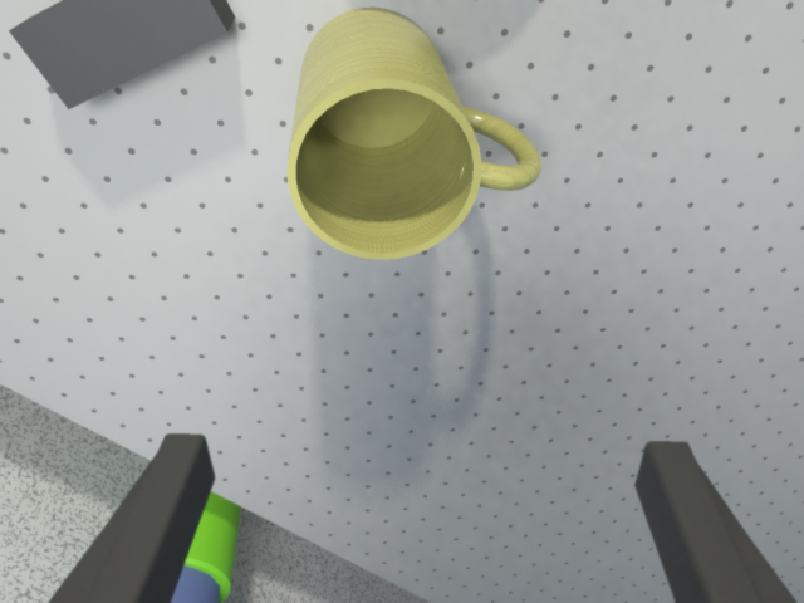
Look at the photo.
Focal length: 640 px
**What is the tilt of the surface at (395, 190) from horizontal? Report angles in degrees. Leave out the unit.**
90

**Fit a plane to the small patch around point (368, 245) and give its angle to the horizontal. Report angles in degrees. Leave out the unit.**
89

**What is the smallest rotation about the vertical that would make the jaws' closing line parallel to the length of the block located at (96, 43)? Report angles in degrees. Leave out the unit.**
22

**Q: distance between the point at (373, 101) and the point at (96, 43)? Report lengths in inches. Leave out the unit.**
5

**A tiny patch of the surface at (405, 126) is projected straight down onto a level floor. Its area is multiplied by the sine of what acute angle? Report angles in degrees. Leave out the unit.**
90

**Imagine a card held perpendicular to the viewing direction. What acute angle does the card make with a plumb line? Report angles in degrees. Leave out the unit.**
53

